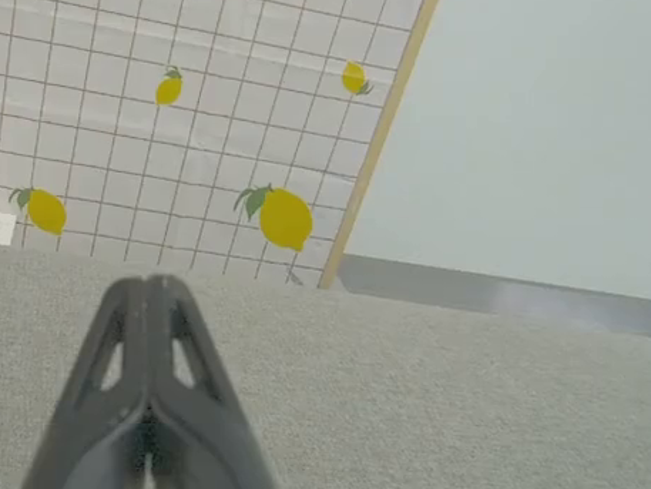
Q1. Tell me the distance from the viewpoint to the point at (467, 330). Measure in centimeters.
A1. Around 51.4 centimeters

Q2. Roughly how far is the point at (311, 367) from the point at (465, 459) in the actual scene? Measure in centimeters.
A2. Around 8.7 centimeters

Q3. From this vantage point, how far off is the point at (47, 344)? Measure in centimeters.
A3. Around 32.8 centimeters

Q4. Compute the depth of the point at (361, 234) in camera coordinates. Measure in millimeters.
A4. Around 1241 millimeters

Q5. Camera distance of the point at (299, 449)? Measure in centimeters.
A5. Around 32.2 centimeters

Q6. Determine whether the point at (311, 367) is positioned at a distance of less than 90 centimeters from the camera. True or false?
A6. True

